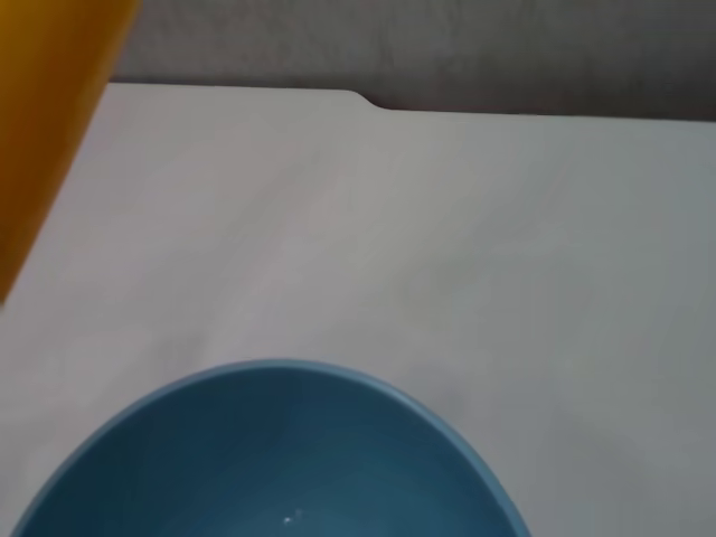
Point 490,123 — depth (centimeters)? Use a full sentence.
The distance between the lens and point 490,123 is 49.2 centimeters.

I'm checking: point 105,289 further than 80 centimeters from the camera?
Nope.

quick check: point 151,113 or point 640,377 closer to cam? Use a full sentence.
Of the two, point 151,113 and point 640,377, the one nearest the camera is point 640,377.

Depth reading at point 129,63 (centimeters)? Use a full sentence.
The distance from the camera to point 129,63 is 67.8 centimeters.

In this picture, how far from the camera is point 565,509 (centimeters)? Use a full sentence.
The distance from the camera to point 565,509 comes out to 29.3 centimeters.

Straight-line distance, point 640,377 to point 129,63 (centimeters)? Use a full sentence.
Point 640,377 and point 129,63 sit about 57.0 centimeters from each other.

